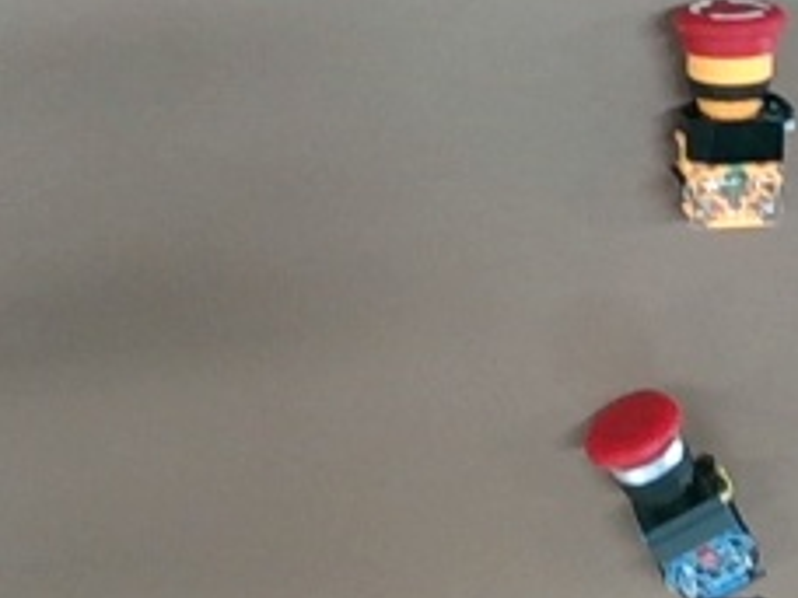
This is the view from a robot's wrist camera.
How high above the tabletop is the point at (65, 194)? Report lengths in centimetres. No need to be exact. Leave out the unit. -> 0
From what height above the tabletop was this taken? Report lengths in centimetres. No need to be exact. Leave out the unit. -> 48
